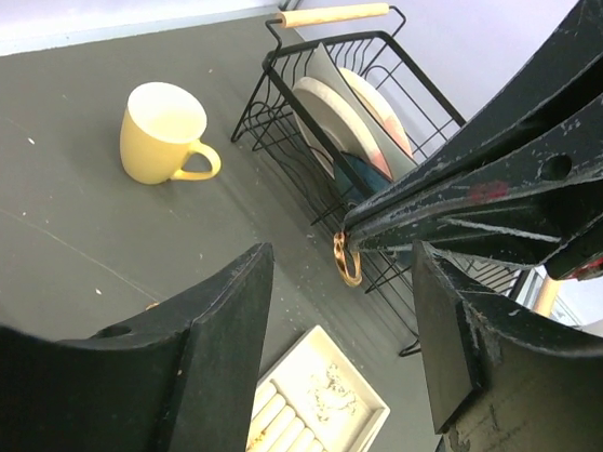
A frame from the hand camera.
Which way the yellow mug moves to reach the dish rack near <371, 53>, left or right in the image: right.
toward the yellow mug, the camera-relative depth direction for the dish rack near <371, 53>: closer
